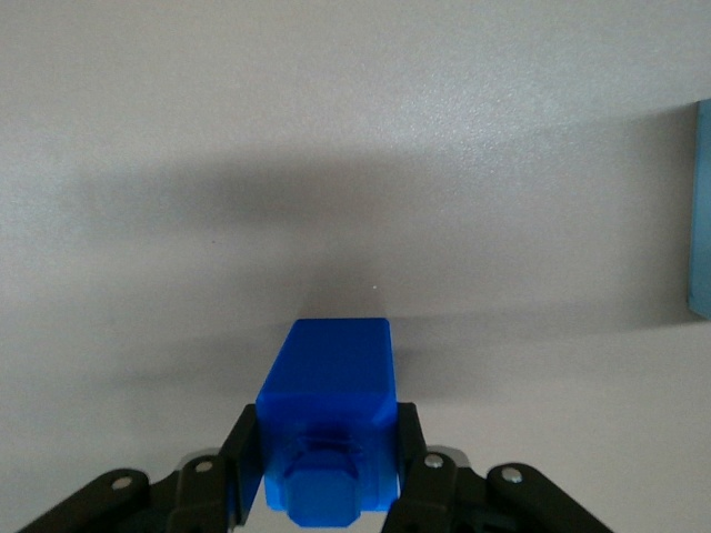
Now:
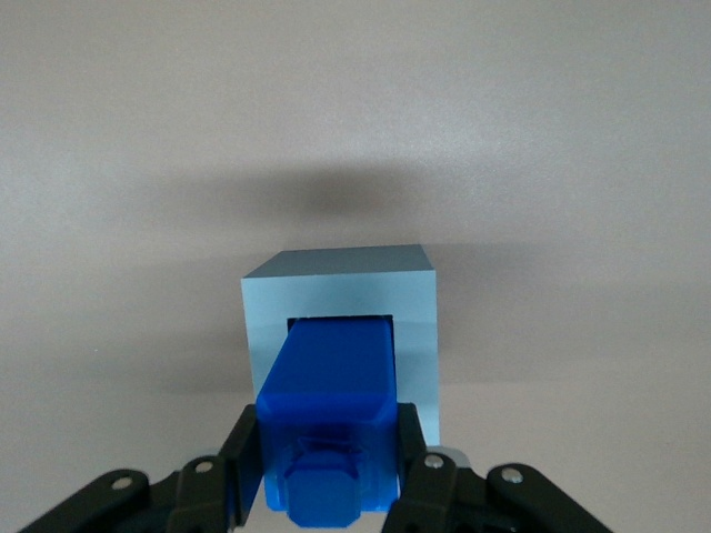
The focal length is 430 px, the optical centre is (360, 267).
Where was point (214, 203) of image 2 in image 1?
[592, 38]
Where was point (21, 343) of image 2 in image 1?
[258, 290]
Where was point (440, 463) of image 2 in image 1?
on the gripper
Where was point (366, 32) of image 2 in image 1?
out of view
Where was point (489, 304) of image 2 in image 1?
out of view
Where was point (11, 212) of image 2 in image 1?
[251, 78]
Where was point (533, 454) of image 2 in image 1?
out of view
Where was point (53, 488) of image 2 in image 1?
hidden
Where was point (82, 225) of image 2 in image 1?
[368, 91]
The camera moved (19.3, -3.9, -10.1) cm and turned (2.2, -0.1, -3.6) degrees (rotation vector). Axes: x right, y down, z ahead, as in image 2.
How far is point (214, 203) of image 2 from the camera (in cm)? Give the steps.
In image 1: (592, 38)
Lens distortion: small
With the camera's turn undone = (592, 38) rotated by (-2.2, 0.1, 3.6) degrees = (602, 73)
Shift in x = 602 - 214 = 388 px
Pixels from centre = 602 - 360 = 242 px
Depth = (focal length × move right - pixels from centre × move ahead) / shift = (430 × 19.3 - 242 × (-10.1)) / 388 = (8299 - (-2444.2)) / 388 = 10743.2 / 388 = 27.7 cm
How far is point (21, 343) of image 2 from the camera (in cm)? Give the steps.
In image 1: (258, 290)
Lens distortion: small
With the camera's turn undone = (258, 290) rotated by (-2.2, 0.1, 3.6) degrees = (257, 300)
Shift in x = 257 - 21 = 236 px
Pixels from centre = 257 - 360 = -103 px
Depth = (focal length × move right - pixels from centre × move ahead) / shift = (430 × 19.3 - (-103) × (-10.1)) / 236 = (8299 - 1040.3) / 236 = 7258.7 / 236 = 30.8 cm
